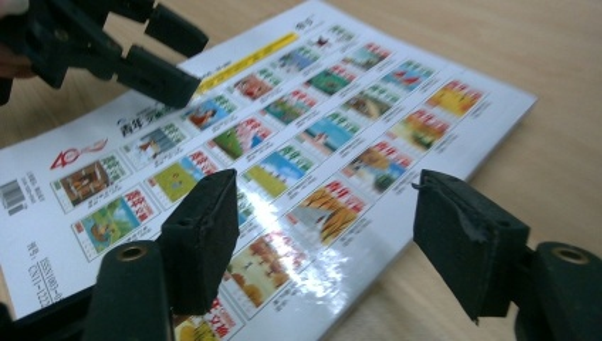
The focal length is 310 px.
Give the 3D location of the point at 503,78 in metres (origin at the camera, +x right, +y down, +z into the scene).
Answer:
(0.144, -0.065, 0.217)

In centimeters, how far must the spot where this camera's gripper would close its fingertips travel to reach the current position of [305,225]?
3.3

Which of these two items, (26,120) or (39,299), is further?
(26,120)

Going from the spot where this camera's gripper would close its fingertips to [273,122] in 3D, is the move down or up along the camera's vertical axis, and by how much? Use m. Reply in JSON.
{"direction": "up", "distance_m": 0.034}

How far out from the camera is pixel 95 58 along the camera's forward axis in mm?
149

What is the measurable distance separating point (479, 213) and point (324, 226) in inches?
2.93

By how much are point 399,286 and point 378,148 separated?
0.224ft

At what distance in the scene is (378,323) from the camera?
125 mm

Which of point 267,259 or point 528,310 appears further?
point 267,259

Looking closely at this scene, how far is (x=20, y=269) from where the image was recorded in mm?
137

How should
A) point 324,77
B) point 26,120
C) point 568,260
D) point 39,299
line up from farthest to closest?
point 26,120 → point 324,77 → point 39,299 → point 568,260

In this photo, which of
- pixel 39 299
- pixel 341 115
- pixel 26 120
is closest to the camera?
pixel 39 299

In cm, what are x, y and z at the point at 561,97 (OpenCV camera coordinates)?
(17.2, -4.8, 20.1)

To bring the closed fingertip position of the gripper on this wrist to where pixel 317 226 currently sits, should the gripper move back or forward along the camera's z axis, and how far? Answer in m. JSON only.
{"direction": "forward", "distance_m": 0.025}

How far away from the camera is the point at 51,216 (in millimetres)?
153

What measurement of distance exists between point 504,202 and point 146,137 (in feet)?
0.653

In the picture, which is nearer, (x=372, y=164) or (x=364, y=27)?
(x=372, y=164)

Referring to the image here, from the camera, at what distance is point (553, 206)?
152 millimetres

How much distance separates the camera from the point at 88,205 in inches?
6.11

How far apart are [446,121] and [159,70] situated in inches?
6.24

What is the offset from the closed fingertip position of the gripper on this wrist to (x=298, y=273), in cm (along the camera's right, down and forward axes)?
(-0.9, 3.5, 1.3)

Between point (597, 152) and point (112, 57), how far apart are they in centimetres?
26.4

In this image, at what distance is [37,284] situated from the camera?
0.133m

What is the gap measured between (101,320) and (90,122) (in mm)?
181

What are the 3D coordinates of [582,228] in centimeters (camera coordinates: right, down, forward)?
(13.3, 2.7, 14.4)

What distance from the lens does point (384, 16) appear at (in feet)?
0.937

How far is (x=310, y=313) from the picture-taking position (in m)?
0.115
